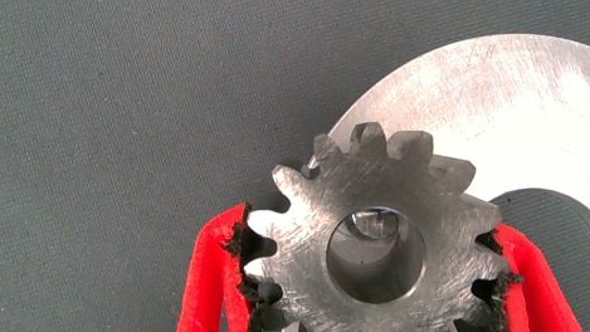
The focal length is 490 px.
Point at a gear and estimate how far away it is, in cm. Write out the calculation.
Pixel: (376, 264)
Edges: (276, 311), (477, 199)
Span in pixels = √((477 − 276)² + (311 − 199)²) = 230 px
True span ≈ 3.7 cm
Distance = focal length × true span / span in pixels = 490 × 3.7 / 230 = 7.9 cm
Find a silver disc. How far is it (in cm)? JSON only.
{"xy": [527, 107], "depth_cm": 12.7}
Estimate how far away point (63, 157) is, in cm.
12.3
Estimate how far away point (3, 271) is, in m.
0.118
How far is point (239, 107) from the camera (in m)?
0.130
